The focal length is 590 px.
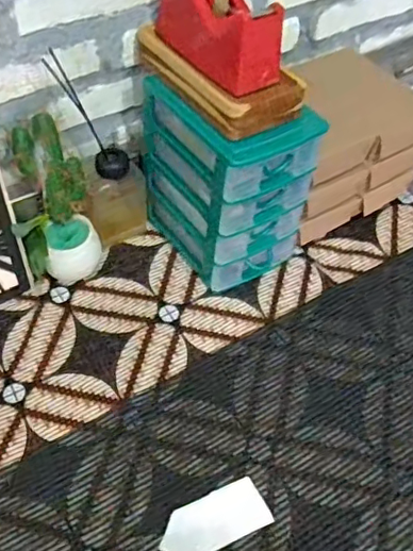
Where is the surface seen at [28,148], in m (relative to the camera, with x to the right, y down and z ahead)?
(-0.206, -0.147, 0.679)

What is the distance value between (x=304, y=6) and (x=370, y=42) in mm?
191

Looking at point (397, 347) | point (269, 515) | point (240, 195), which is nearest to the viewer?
point (269, 515)

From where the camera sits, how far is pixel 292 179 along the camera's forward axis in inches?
27.51

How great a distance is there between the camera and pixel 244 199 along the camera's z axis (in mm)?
672

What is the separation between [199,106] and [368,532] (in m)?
0.465

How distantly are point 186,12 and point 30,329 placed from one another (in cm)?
40.0

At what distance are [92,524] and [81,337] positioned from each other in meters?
0.231

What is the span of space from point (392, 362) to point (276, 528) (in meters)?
0.255

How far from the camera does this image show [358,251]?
0.826m

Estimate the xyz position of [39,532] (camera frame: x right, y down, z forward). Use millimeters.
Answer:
(-163, 252, 551)

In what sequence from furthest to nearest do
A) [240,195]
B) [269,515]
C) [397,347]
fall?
[397,347]
[240,195]
[269,515]

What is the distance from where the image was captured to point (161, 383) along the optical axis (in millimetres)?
672

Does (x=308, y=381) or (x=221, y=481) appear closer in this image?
(x=221, y=481)

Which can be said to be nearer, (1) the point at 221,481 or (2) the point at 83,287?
(1) the point at 221,481

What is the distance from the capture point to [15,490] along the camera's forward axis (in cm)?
57.8

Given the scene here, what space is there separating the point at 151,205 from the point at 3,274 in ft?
0.727

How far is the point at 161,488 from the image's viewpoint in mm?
587

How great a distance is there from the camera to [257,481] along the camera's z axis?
23.65 inches

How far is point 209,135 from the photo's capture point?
64.8cm

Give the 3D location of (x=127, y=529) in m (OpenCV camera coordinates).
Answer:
(-0.078, 0.250, 0.559)

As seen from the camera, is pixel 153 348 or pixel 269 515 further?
pixel 153 348

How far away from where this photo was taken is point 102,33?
0.691 m
